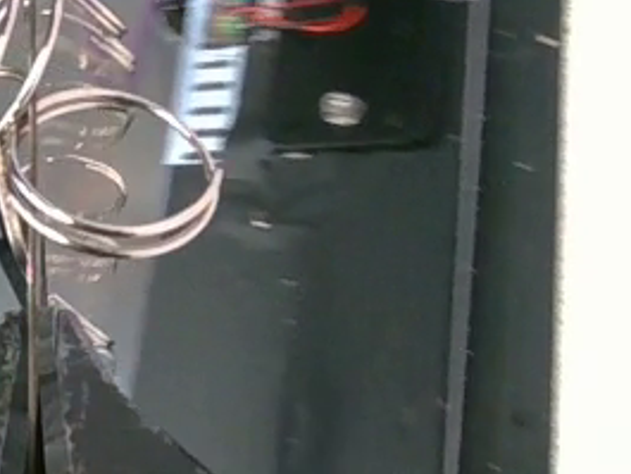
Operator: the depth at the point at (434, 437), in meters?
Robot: Approximately 0.392 meters.
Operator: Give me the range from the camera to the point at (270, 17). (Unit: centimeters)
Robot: Approximately 46.7 centimeters.
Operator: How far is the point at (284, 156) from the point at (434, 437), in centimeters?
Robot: Approximately 13.0 centimeters.
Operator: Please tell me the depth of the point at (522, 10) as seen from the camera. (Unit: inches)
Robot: Approximately 17.2 inches.
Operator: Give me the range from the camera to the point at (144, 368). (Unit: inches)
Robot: Approximately 17.1 inches.
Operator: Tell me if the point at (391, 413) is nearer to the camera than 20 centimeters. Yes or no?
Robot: No.
